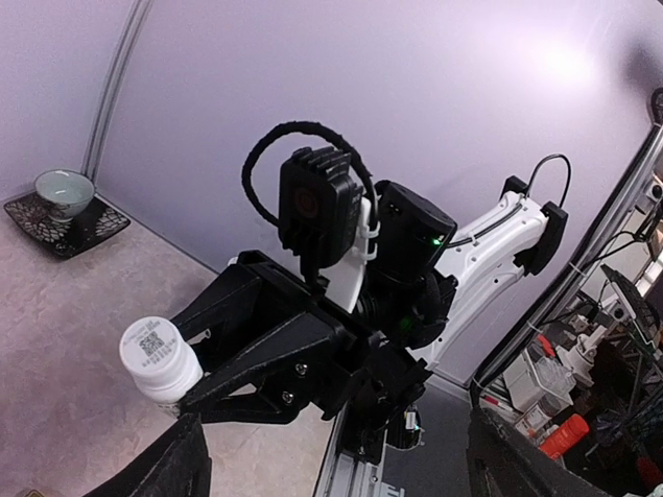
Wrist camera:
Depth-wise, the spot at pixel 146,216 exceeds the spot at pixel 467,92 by 22 cm.
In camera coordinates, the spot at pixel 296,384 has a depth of 17 cm.
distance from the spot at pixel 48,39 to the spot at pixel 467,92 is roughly 74 cm
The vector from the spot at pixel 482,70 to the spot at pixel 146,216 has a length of 75 cm.
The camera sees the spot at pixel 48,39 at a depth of 44 cm.
